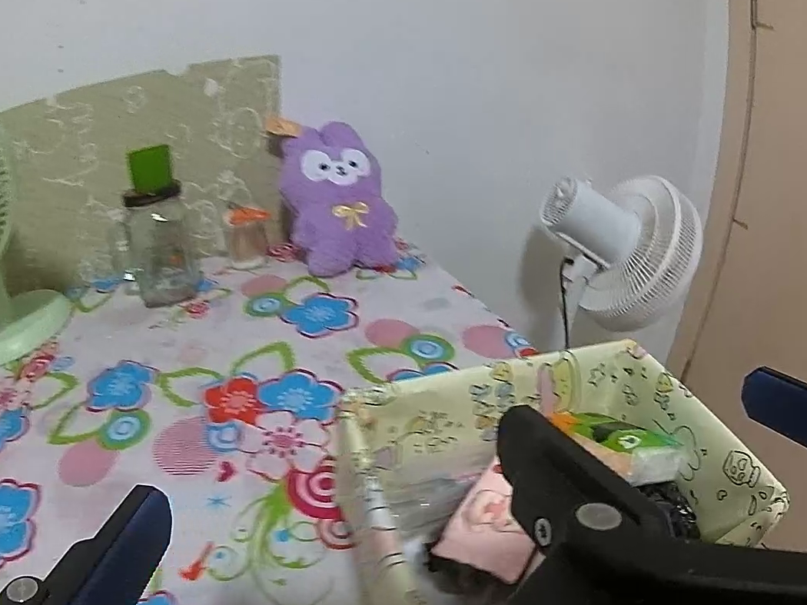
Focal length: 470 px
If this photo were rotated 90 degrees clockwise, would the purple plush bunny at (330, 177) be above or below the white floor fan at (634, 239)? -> above
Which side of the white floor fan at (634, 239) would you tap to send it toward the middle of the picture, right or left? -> right
